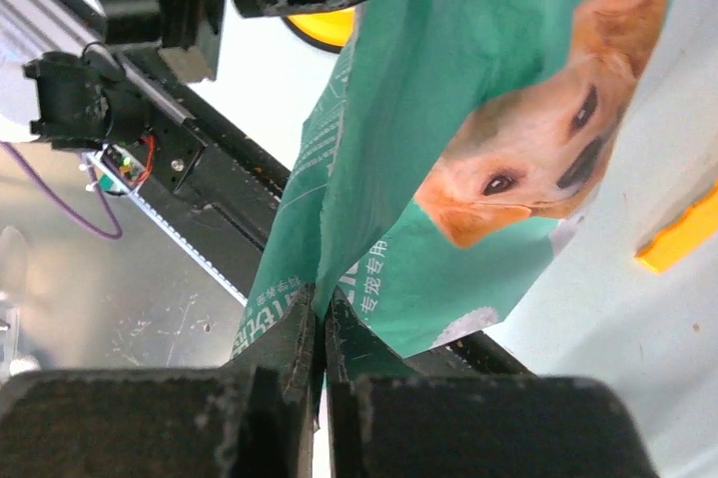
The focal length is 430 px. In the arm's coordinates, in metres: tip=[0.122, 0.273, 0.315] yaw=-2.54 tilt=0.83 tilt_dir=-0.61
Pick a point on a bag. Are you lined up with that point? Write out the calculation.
Bag: pixel (394, 200)
Spot straight below the gripper: (429, 225)
Gap right in the picture ≈ 0.029 m (as if seen from straight overhead; perspective puts the point's pixel left of the landing spot)
Gap up in the picture ≈ 0.031 m
Picture right, in the arm's axes = (cos(yaw), sin(yaw)) = (cos(-2.54), sin(-2.54)) = (-0.824, -0.566)
Picture up, in the arm's axes = (-sin(yaw), cos(yaw)) = (0.566, -0.824)
Move = gap right × picture right + gap up × picture up = 0.029 × (-0.824, -0.566) + 0.031 × (0.566, -0.824) = (-0.006, -0.042) m
Goal = tip + move = (0.122, 0.273) + (-0.006, -0.042) = (0.116, 0.231) m
Length of the move = √((-0.006)² + (-0.042)²) = 0.042 m
Lined up (within 0.02 m)? 0.042 ≥ 0.02, so no
